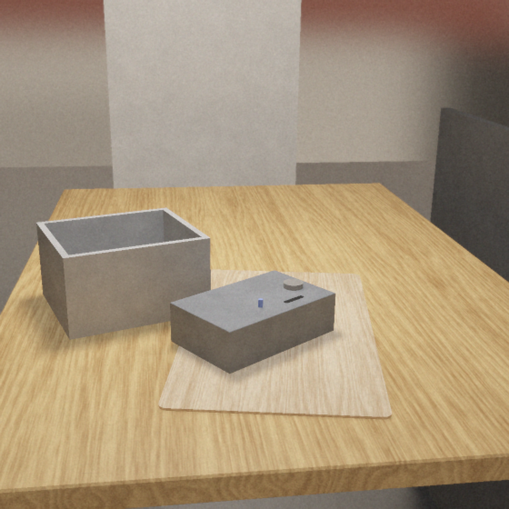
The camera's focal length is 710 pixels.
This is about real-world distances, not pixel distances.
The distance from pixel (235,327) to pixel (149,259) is 15.4 cm.
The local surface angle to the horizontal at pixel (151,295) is 90°.
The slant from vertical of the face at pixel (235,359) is 0°.
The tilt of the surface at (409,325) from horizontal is 0°.
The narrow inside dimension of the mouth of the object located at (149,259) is 13.7 cm.
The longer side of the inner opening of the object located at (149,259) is 15.9 cm.
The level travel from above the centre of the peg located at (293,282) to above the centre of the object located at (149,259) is 21.9 cm.
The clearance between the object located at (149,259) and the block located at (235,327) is 3.1 cm.
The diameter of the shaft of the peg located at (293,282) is 2.3 cm.
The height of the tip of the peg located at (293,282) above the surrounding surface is 0.6 cm.
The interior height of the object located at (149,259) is 9.0 cm.
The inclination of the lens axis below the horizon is 19°.
